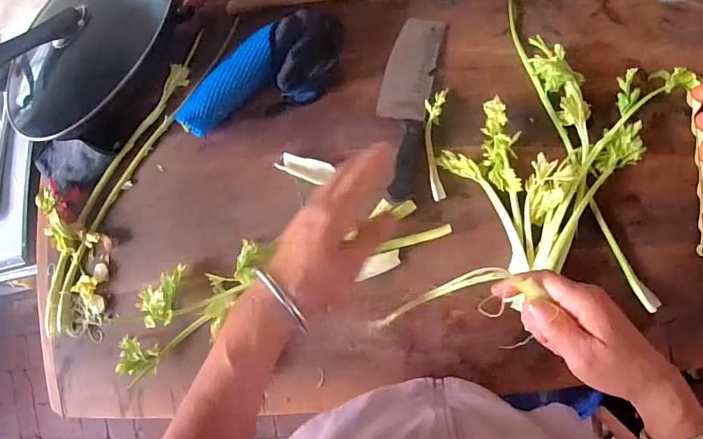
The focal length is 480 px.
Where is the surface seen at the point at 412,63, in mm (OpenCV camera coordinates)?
(73, -216, 628)

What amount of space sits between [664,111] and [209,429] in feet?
2.319

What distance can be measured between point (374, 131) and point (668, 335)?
49.1 cm

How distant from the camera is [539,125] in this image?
23.58 inches

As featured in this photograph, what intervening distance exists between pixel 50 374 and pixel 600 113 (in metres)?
0.926

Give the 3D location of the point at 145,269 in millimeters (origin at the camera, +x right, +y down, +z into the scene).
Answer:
(-299, 56, 639)

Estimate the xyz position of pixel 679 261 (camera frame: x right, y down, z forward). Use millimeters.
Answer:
(448, 43, 545)

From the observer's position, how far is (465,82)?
619 millimetres

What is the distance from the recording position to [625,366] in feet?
0.795

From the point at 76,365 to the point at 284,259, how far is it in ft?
1.764

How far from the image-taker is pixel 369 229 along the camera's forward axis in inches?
13.08

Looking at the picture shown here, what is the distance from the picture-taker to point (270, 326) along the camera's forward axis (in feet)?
0.964

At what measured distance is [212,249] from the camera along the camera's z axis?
64.4cm

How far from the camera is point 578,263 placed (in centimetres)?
55.8

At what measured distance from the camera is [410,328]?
22.43 inches

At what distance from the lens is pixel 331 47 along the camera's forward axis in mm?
616
